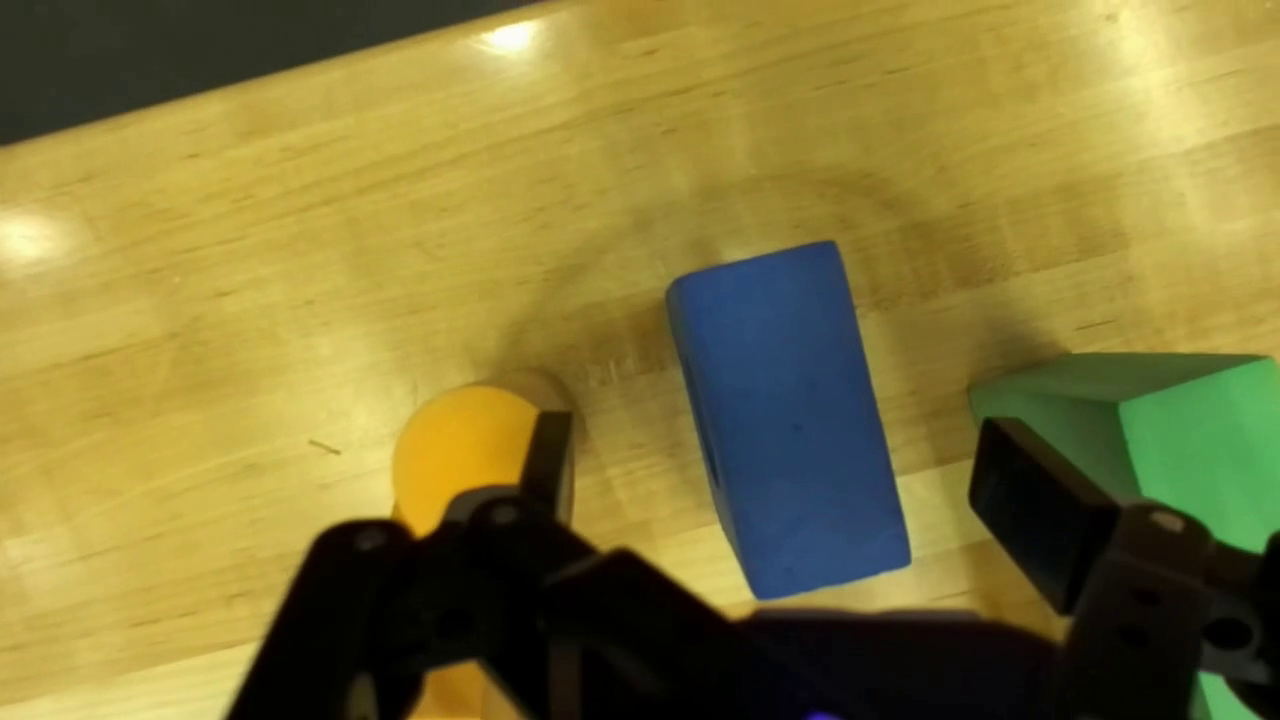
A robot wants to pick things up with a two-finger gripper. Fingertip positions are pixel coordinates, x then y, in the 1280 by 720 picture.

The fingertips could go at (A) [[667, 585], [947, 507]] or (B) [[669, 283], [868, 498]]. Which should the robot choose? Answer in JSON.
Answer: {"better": "A", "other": "finger_hits_object"}

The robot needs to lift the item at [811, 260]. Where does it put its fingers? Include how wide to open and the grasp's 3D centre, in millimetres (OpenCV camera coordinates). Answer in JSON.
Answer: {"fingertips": [[661, 438], [884, 386]], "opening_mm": 59, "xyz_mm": [34, 14, 190]}

